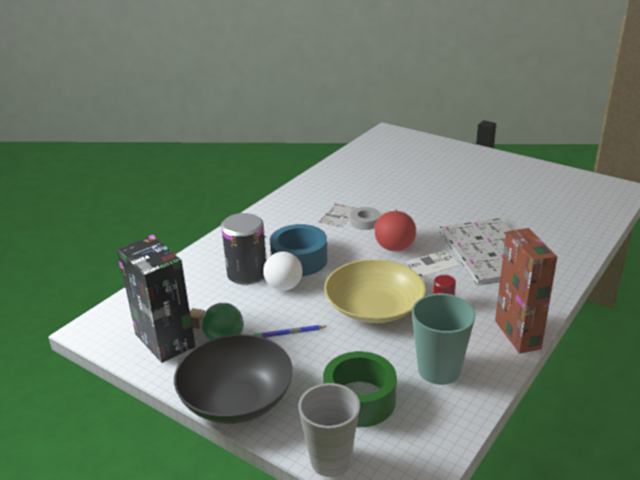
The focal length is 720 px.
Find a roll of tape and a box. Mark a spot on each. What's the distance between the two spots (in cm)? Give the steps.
Roll of tape: at (366, 373), depth: about 104.9 cm
Box: at (157, 297), depth: about 105.1 cm
Gap in the image plane: about 32.4 cm
Depth gap = 105.1 - 104.9 = 0.2 cm
Distance = sqrt(gap in the image plane^2 + depth gap^2) = sqrt(32.4^2 + 0.2^2) = 32.4 cm
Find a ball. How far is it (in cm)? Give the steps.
Location: (283, 271)
Opposite edges: (264, 271), (301, 271)
Size in the image = 301 - 264 = 37 px
True size: about 6.3 cm
Depth = focal length * true size / size in the image = 720 * 6.3 / 37 = 122.6 cm
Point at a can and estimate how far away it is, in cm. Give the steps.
Location: (244, 248)
Opposite edges: (241, 213), (248, 284)
Size in the image = sqrt((248 - 241)^2 + (284 - 213)^2) = 71 px
True size: about 12.6 cm
Depth = focal length * true size / size in the image = 720 * 12.6 / 71 = 127.8 cm
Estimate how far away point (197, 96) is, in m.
3.956
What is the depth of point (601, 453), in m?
2.117
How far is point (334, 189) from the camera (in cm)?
157.5
